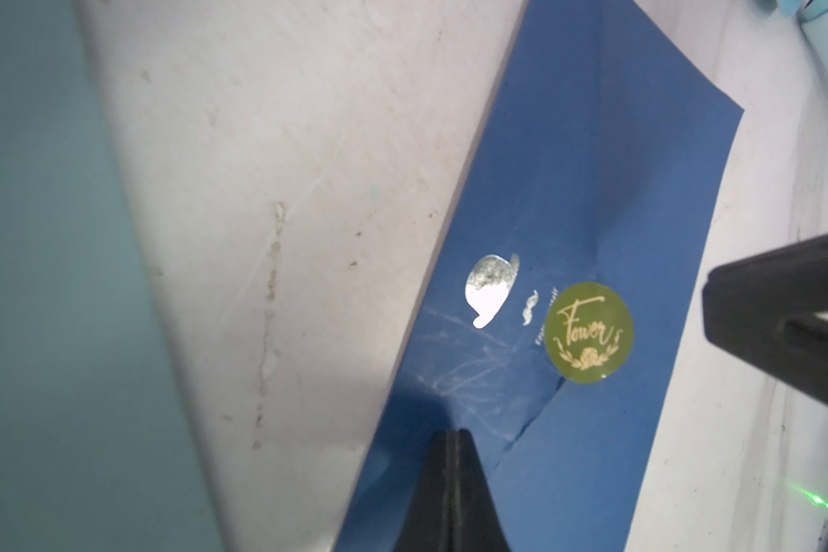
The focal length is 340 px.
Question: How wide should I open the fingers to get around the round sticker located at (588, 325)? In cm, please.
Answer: That'd be about 3.2 centimetres.

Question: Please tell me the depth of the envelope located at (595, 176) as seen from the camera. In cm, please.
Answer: Depth: 12.0 centimetres.

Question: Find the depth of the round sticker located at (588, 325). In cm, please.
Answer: It's roughly 11.2 centimetres from the lens.

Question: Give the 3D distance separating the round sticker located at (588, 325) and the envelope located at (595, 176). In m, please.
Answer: About 0.049 metres apart.

